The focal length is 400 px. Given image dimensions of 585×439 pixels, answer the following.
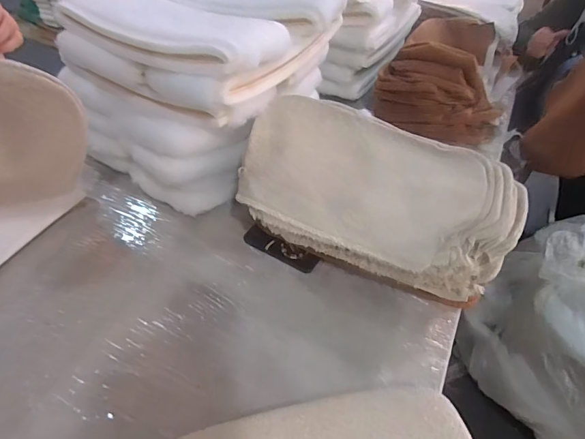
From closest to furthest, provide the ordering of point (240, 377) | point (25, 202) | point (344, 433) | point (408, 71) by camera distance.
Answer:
point (344, 433) → point (240, 377) → point (25, 202) → point (408, 71)

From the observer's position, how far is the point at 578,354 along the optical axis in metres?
0.965

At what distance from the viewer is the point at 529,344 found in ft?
3.789

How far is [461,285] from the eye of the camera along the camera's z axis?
643mm

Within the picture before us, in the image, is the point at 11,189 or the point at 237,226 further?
the point at 237,226

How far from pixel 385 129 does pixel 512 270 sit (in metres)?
0.866

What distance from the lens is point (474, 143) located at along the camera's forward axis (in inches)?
40.89

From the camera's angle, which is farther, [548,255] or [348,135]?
[548,255]

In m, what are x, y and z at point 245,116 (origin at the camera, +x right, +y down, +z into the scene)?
(-0.090, -0.199, 0.763)

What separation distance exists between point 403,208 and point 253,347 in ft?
1.163

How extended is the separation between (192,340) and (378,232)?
1.202ft

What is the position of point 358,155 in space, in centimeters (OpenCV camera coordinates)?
(12.7, -12.3, 76.5)

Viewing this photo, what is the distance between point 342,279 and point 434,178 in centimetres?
25.6

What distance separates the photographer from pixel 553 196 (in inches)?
61.41

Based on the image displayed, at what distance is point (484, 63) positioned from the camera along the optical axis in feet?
3.678

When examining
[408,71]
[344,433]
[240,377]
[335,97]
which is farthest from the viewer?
[335,97]

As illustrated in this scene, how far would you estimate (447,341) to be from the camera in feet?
2.337

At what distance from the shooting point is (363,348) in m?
0.682

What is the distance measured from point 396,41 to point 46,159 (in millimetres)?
1072

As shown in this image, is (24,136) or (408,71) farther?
(408,71)

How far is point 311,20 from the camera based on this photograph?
0.806 meters

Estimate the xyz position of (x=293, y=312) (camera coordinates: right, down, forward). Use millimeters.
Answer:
(2, 171, 728)

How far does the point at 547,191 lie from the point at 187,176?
57.01 inches
